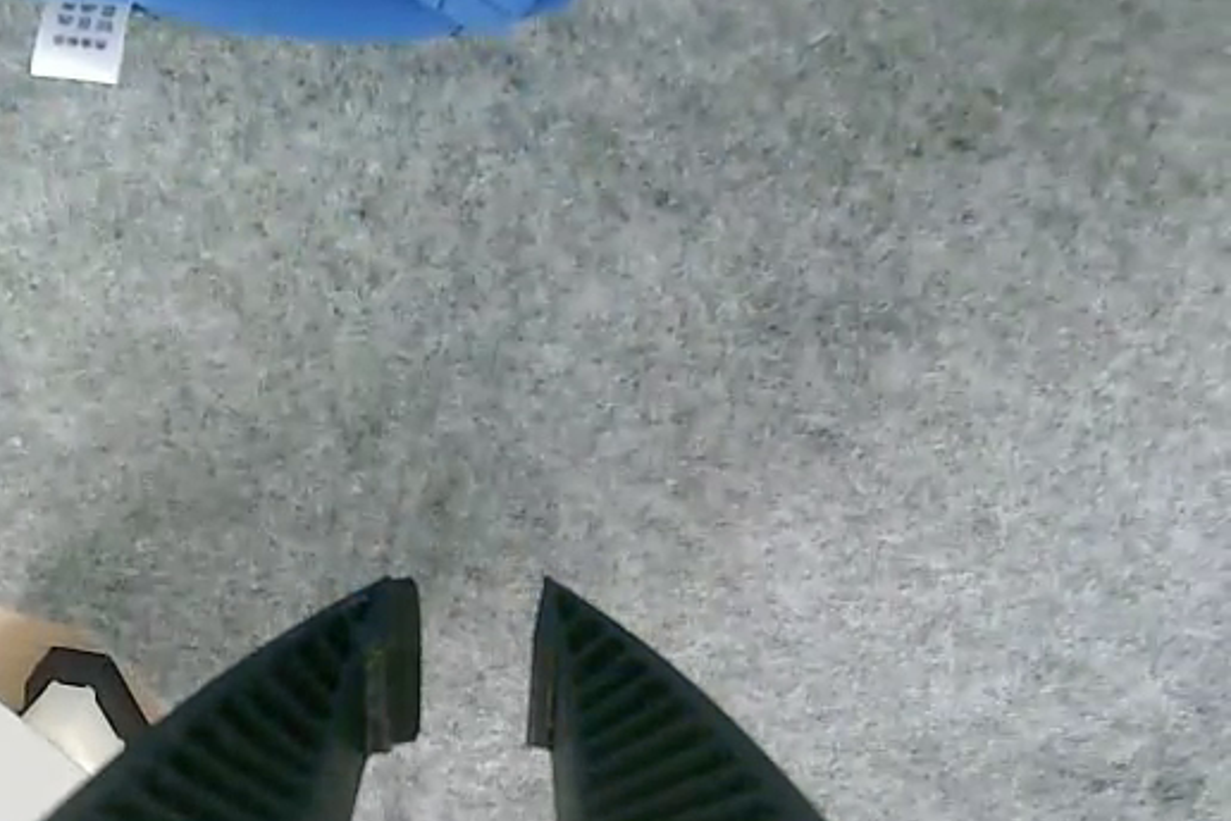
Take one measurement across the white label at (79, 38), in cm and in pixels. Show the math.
Real size ≈ 1.5 cm
Edge pixels: (36, 34), (122, 43)
Size in pixels = √((122 − 36)² + (43 − 34)²) = 86 px
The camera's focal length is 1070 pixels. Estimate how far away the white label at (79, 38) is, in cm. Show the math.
Depth = focal length × real size / size in pixels = 1070 × 1.5 / 86 = 18.7 cm
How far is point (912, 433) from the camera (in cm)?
22.2
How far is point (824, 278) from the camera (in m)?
0.210
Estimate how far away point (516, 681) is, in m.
0.247
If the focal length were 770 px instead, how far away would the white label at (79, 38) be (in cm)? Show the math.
Depth = focal length × real size / size in pixels = 770 × 1.5 / 86 = 13.4 cm
